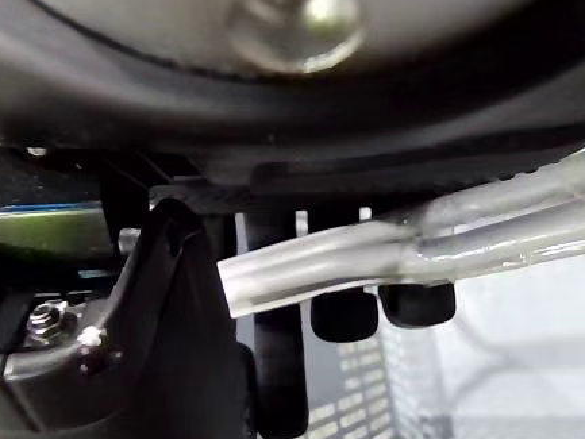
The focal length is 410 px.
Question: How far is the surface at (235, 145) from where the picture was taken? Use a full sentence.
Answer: The surface at (235, 145) is at a depth of 52 mm.

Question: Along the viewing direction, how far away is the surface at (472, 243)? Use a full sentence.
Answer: From the viewpoint of this photo, the surface at (472, 243) is 95 mm away.

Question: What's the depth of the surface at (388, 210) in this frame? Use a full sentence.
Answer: Seen from the camera, the surface at (388, 210) lies at a depth of 102 mm.

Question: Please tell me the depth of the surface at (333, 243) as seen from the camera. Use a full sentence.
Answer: The estimated depth of the surface at (333, 243) from the camera is 104 mm.

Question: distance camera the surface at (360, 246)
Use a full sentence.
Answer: Looking through the camera, the surface at (360, 246) is about 102 mm away.

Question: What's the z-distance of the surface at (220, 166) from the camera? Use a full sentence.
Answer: The camera sees the surface at (220, 166) at a depth of 61 mm.

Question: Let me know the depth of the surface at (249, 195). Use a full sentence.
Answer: The surface at (249, 195) is at a depth of 81 mm.

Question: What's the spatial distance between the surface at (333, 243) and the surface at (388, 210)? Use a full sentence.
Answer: The direct distance between the surface at (333, 243) and the surface at (388, 210) works out to 16 mm.

